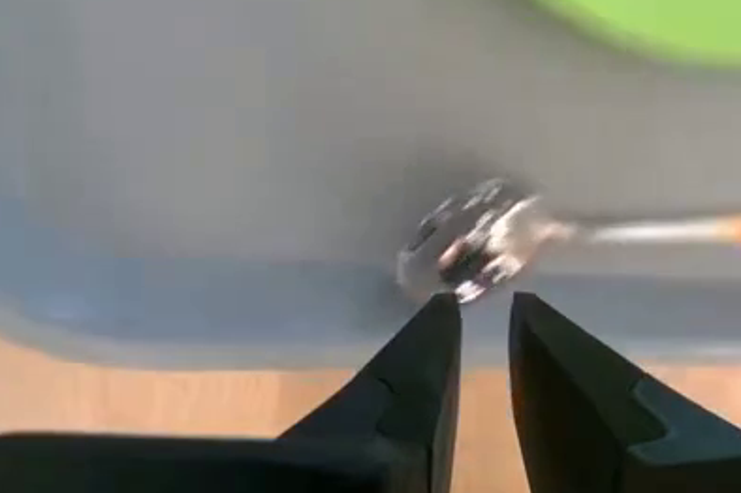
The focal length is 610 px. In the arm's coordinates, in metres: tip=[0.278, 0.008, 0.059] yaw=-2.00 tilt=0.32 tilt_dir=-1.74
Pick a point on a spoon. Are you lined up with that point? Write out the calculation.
Spoon: at (488, 230)
Going straight down, the gripper lands at: (386, 220)
Error right in the image: about 0.028 m
Error up in the image: about -0.003 m
Image right, in the arm's axes = (cos(yaw), sin(yaw)) = (cos(-2.00), sin(-2.00)) = (-0.416, -0.909)
Image up, in the arm's axes = (-sin(yaw), cos(yaw)) = (0.909, -0.416)
Move = error right * image right + error up * image up = 0.028 * (-0.416, -0.909) + (-0.003) * (0.909, -0.416) = (-0.014, -0.024) m
Goal = tip + move = (0.278, 0.008) + (-0.014, -0.024) = (0.264, -0.016) m
Distance to move = sqrt((-0.014)^2 + (-0.024)^2) = 0.028 m
Lined up (within 0.02 m)? 0.028 >= 0.02, so no
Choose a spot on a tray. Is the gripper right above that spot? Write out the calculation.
Tray: at (175, 70)
Going straight down, the gripper lands at: (386, 220)
Error right in the image: about -0.051 m
Error up in the image: about 0.042 m
Image right, in the arm's axes = (cos(yaw), sin(yaw)) = (cos(-2.00), sin(-2.00)) = (-0.416, -0.909)
Image up, in the arm's axes = (-sin(yaw), cos(yaw)) = (0.909, -0.416)
Move = error right * image right + error up * image up = -0.051 * (-0.416, -0.909) + 0.042 * (0.909, -0.416) = (0.059, 0.029) m
Goal = tip + move = (0.278, 0.008) + (0.059, 0.029) = (0.337, 0.037) m
Distance to move = sqrt(0.059^2 + 0.029^2) = 0.066 m
Lined up (within 0.02 m)? 0.066 >= 0.02, so no
